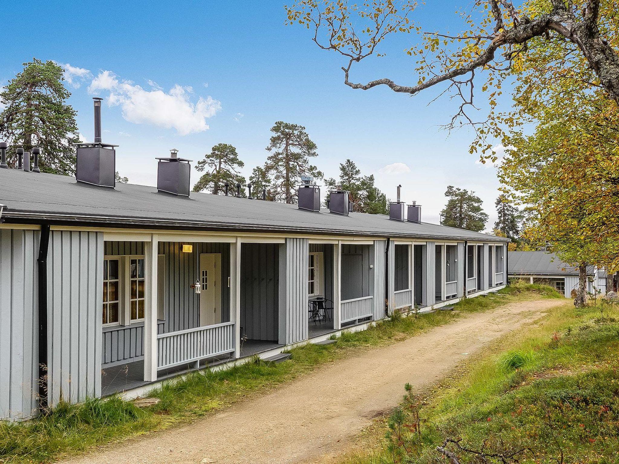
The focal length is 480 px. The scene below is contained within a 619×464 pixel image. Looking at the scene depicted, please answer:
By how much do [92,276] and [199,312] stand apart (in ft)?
14.7

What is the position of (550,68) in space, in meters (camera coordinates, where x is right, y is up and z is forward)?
(3.54, 2.41, 7.02)

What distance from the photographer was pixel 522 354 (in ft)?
29.1

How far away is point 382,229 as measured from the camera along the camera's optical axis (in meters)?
16.1

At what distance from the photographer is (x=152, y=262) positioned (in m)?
7.62

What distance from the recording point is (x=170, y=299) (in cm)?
1020

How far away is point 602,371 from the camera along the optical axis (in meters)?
6.71

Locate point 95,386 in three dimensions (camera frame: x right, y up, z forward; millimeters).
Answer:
(-2961, -2134, 6613)

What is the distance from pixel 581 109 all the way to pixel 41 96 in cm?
3300

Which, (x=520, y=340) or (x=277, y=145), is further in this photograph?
(x=277, y=145)

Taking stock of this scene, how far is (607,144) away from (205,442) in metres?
7.41

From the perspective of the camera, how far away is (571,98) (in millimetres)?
8273

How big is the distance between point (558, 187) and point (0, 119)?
3254cm

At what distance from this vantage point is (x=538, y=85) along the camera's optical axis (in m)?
7.72

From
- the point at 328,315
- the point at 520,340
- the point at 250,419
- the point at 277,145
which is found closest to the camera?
the point at 250,419

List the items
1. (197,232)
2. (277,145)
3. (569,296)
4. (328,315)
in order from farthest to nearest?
(277,145) > (569,296) > (328,315) > (197,232)

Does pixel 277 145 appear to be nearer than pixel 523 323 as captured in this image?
No

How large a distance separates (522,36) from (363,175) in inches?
1876

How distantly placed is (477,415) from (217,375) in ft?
15.1

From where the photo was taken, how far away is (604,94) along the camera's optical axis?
7.39 meters

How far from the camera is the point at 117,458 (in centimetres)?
539

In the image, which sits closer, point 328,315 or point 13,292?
point 13,292

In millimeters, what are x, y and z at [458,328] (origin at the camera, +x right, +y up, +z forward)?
(4693, -3051, 15109)
